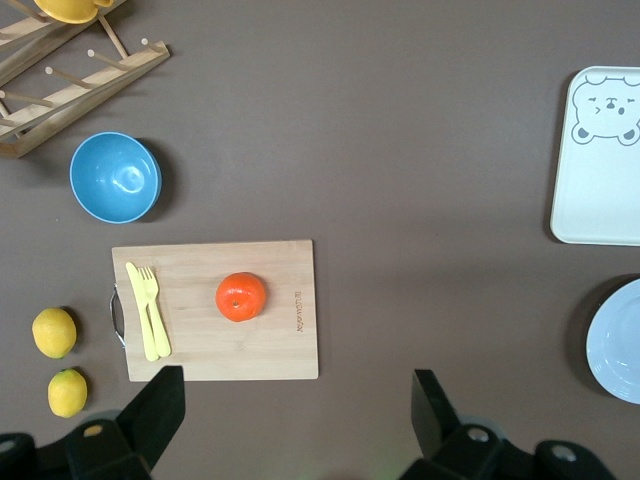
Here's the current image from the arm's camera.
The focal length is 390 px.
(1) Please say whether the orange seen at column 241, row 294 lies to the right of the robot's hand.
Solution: no
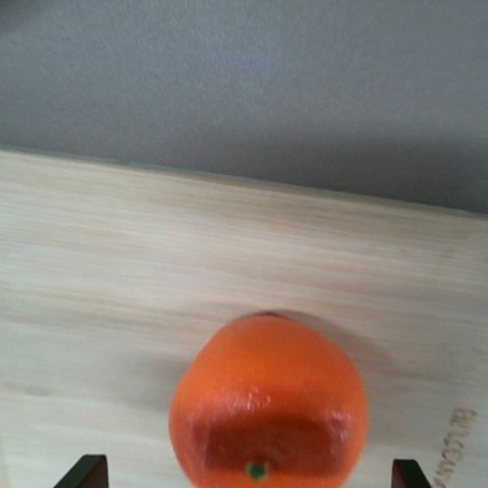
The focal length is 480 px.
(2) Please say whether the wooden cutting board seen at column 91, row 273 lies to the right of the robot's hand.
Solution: no
